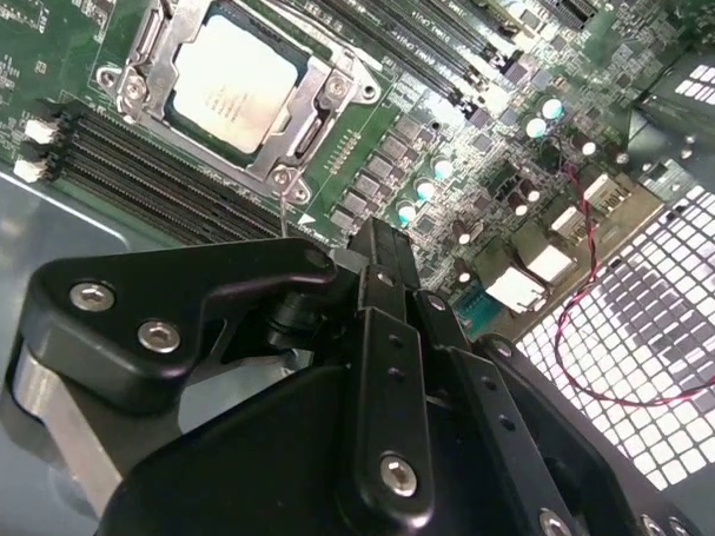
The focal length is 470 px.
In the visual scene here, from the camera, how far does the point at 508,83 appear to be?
17.9cm

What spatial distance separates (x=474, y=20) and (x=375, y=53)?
1.58 inches

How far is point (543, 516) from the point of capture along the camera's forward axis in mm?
67

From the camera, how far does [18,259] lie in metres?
0.226

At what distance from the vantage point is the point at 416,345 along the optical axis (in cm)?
9.5

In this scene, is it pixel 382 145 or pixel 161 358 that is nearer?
pixel 161 358

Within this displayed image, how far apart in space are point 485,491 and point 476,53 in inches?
6.61

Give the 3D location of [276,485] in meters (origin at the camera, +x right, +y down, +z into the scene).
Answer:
(-0.011, 0.029, 0.061)

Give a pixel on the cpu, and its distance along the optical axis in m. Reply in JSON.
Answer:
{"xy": [233, 83], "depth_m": 0.188}

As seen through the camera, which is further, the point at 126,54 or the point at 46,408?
the point at 126,54

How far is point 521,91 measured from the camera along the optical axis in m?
0.196

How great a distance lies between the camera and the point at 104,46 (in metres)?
0.188

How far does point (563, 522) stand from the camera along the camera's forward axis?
0.068 metres

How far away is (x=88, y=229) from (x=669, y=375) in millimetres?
246

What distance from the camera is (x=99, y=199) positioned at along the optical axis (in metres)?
0.224

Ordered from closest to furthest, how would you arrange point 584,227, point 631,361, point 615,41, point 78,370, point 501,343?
1. point 78,370
2. point 501,343
3. point 631,361
4. point 615,41
5. point 584,227

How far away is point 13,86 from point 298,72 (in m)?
0.125

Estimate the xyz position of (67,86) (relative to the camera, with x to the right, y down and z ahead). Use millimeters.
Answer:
(-125, -78, 197)
